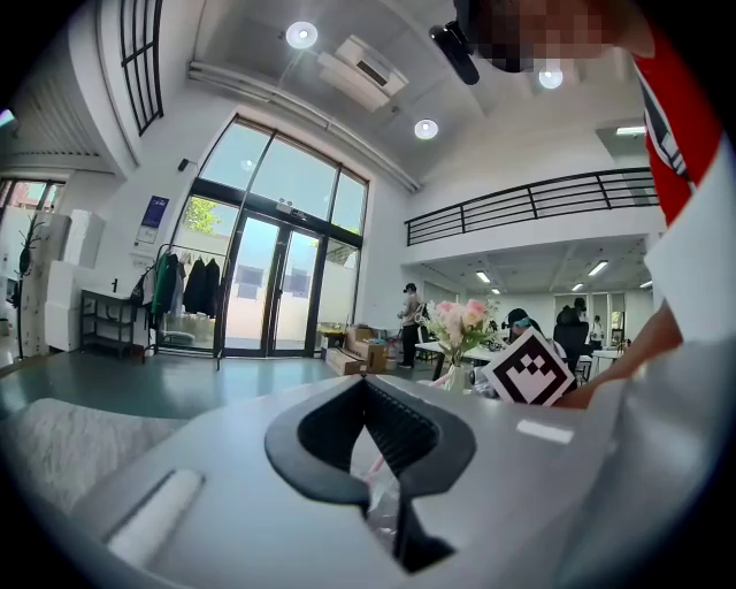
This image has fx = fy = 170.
<question>Where along the depth axis is the point at [304, 200], counting from the camera?</question>
<answer>~10.3 ft.</answer>
<question>If you measured straight from the point at [455, 246] to the point at [485, 186] with a ruler, what would you get?</question>
<answer>~5.2 ft.</answer>
<question>Estimate, in the real 3D scene, the distance from the point at [283, 287] to the point at [361, 137].</question>
<answer>~12.1 ft.</answer>
